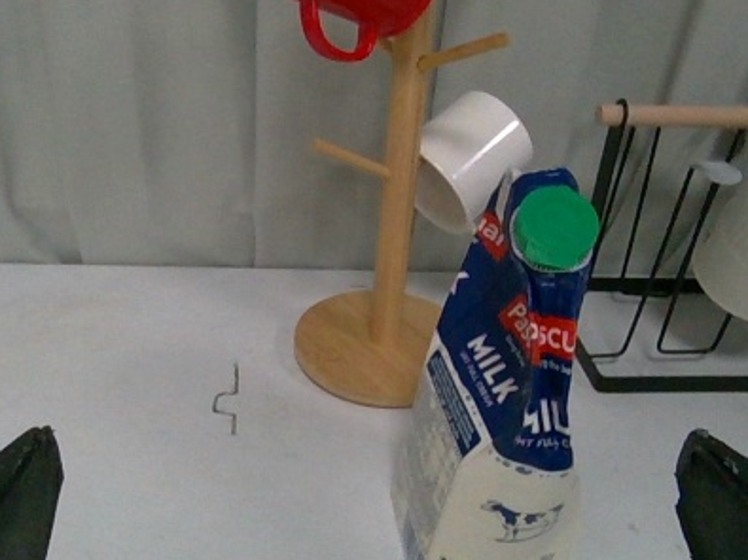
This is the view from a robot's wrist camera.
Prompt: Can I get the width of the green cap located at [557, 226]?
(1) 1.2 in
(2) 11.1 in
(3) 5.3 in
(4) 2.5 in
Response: (1) 1.2 in

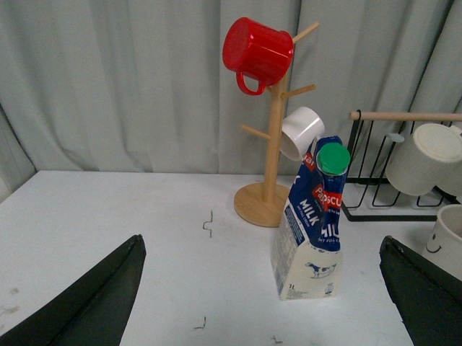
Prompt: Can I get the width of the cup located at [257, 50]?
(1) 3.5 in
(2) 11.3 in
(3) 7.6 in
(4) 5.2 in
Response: (1) 3.5 in

